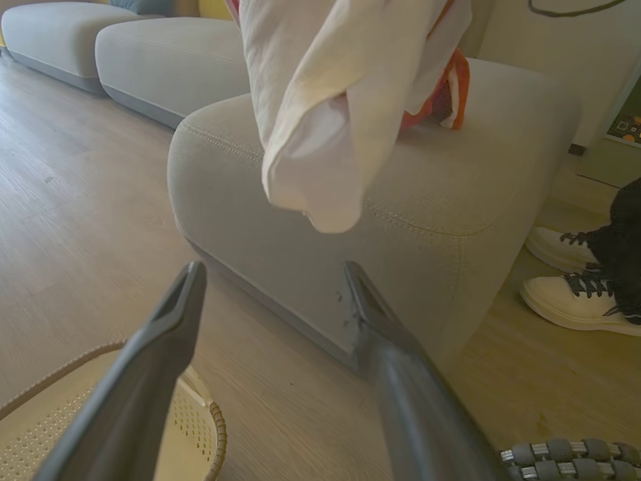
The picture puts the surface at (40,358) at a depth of 21 inches.
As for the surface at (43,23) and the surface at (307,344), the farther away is the surface at (43,23).
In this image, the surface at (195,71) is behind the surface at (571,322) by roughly 10 inches.
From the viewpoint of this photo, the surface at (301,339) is 26 inches away.
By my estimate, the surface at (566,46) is 53 inches from the camera.
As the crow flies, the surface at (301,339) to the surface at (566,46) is 60 inches.
